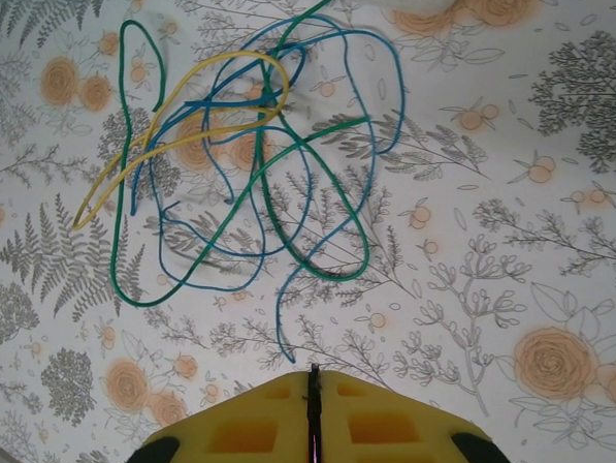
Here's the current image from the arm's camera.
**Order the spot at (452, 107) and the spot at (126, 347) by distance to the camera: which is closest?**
the spot at (452, 107)

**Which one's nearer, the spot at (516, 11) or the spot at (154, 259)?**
the spot at (516, 11)

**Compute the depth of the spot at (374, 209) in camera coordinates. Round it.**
about 25 cm

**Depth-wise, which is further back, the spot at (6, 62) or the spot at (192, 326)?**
the spot at (6, 62)

